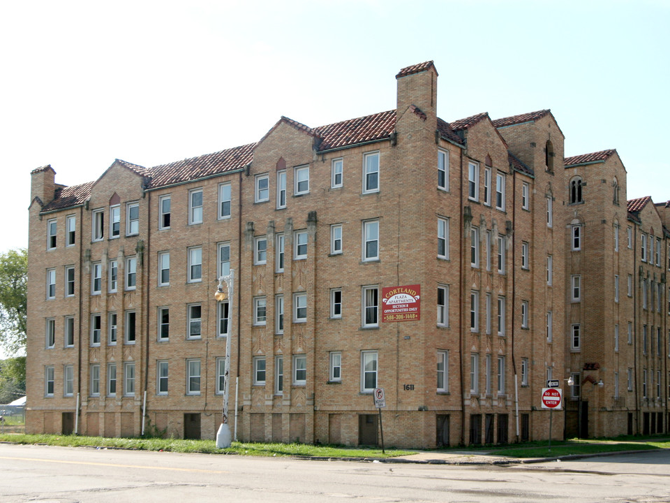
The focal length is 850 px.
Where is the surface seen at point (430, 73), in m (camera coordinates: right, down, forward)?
(4.05, -7.58, 36.25)

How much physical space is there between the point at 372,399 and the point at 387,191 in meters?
8.78

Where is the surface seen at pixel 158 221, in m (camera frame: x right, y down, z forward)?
(-9.38, -1.62, 45.61)

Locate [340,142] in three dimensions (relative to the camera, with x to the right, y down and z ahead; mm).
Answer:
(235, -4862, 38252)

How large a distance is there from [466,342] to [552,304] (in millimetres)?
9526

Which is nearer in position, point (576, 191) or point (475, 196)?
point (475, 196)

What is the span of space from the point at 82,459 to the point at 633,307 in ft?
124

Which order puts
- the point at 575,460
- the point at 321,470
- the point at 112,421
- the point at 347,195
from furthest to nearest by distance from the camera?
the point at 112,421 → the point at 347,195 → the point at 575,460 → the point at 321,470

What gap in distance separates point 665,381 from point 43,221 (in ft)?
137

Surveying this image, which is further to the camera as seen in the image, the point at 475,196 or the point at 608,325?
the point at 608,325

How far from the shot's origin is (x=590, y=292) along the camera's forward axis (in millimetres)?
51324

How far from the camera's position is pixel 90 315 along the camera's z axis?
48.3 metres

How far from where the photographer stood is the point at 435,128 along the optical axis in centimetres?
3605

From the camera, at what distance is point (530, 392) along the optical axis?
41.4 meters

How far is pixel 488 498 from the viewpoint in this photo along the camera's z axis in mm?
17010

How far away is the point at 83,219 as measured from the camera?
1948 inches

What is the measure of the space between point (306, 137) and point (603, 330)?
22.7 metres

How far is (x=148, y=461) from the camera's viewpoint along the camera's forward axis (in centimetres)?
2752

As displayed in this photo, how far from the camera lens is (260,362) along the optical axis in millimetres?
40069

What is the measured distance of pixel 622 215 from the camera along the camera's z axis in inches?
2100

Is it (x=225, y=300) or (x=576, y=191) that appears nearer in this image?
(x=225, y=300)

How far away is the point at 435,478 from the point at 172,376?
24025 mm

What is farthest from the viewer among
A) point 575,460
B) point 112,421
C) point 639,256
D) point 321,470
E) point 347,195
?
point 639,256
